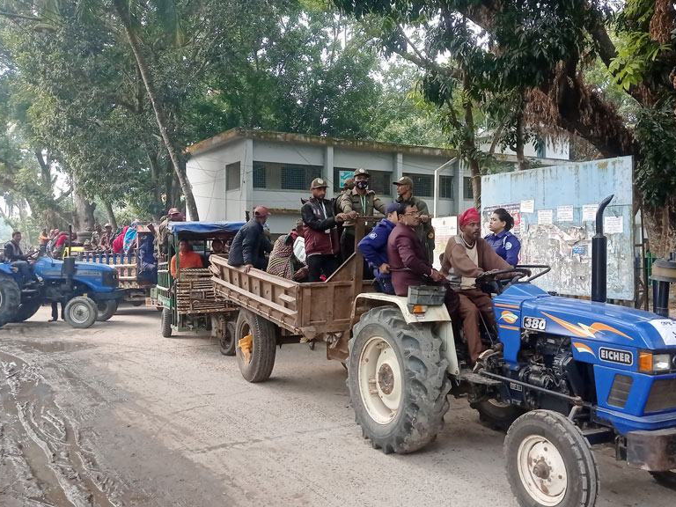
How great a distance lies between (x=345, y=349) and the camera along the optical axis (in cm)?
640

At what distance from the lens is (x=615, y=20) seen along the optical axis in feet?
28.1

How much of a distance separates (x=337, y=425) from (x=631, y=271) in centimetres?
366

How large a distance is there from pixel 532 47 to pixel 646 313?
424 centimetres

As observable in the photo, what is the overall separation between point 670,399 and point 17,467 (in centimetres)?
479

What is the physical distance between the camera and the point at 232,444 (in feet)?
17.8

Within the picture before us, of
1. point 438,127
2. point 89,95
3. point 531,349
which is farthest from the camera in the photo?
point 438,127

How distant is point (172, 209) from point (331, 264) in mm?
7737

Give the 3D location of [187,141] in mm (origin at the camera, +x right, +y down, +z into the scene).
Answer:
(-4621, -3467, 19520)

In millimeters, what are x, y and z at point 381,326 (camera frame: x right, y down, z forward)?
(367, 608, 5211)

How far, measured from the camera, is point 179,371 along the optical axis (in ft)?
28.1

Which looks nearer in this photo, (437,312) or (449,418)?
(437,312)

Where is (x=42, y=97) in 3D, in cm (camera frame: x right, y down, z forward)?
(-906, -481, 1966)

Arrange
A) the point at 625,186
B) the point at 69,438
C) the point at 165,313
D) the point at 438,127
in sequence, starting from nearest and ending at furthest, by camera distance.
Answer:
the point at 69,438
the point at 625,186
the point at 165,313
the point at 438,127

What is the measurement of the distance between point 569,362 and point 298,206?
18.6 meters

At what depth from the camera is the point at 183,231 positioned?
10.2m

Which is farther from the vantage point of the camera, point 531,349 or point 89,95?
point 89,95

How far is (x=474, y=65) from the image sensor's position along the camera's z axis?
309 inches

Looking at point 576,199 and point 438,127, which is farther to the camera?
point 438,127

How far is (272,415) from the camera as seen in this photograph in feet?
20.9

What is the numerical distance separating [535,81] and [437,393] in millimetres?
4353

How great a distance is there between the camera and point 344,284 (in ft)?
21.5

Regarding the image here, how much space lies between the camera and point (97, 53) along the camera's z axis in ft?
59.2
